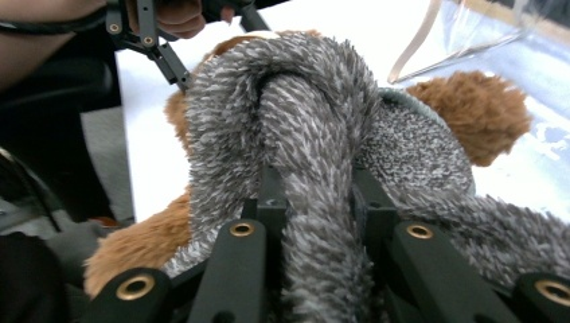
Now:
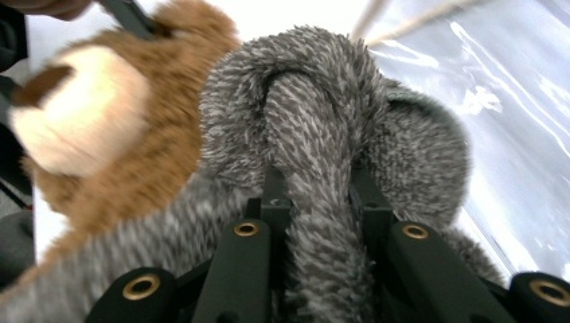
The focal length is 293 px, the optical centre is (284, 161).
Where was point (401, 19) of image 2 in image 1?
[427, 60]
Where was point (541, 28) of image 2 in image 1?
[539, 65]
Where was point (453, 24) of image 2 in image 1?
[470, 63]
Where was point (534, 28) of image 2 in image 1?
[534, 65]
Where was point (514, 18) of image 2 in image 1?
[516, 58]
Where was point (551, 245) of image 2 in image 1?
out of view
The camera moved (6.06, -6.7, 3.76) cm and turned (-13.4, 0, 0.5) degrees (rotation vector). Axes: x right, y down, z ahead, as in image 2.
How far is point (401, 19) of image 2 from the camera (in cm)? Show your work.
Same point in image 1: (427, 60)
Lens distortion: small
Corrected for the turn = (427, 60) rotated by (13.4, 0, -0.5) degrees = (443, -27)
Parallax in y = -27 - 19 = -46 px
Pixels from centre = -27 - 161 = -188 px
Depth = (focal length × move down - pixels from centre × move ahead) / parallax = (293 × (-6.7) - (-188) × 3.76) / (-46) = (-1963.1 - (-706.88)) / (-46) = -1256.22 / (-46) = 27.3 cm
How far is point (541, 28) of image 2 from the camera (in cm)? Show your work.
Same point in image 1: (539, 65)
Lens distortion: small
Corrected for the turn = (539, 65) rotated by (13.4, 0, -0.5) degrees = (567, -21)
Parallax in y = -21 - 28 = -49 px
Pixels from centre = -21 - 161 = -182 px
Depth = (focal length × move down - pixels from centre × move ahead) / parallax = (293 × (-6.7) - (-182) × 3.76) / (-49) = (-1963.1 - (-684.32)) / (-49) = -1278.78 / (-49) = 26.1 cm
